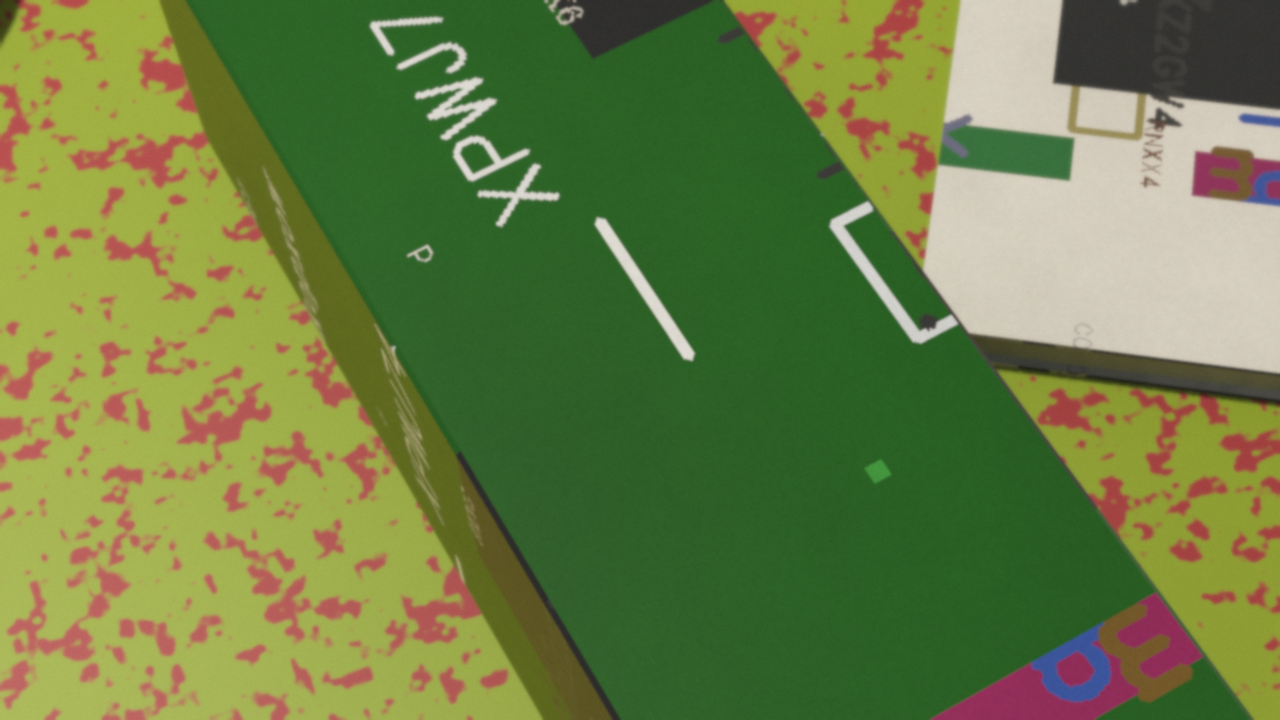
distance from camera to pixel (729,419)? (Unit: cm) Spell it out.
thirty-two centimetres
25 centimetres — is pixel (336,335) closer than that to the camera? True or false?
false
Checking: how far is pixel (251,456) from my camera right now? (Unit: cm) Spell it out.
forty centimetres
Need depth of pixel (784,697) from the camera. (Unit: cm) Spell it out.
thirty-one centimetres
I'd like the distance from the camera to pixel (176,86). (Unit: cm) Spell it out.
forty-four centimetres
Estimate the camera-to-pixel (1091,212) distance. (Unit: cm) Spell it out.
forty-one centimetres
